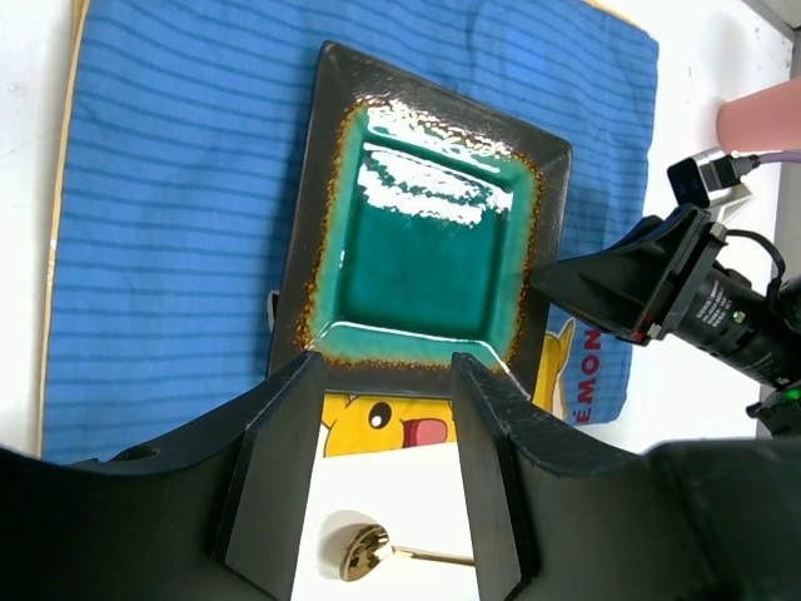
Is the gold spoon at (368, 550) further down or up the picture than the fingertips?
In the picture, the gold spoon at (368, 550) appears further down.
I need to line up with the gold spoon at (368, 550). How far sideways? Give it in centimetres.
Should be 1.9 cm left.
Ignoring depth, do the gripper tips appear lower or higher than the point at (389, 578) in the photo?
The gripper tips are higher in the photo.
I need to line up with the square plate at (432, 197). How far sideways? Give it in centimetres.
Should be 2.6 cm right.
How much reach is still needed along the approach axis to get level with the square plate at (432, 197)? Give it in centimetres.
19.4 cm ahead.
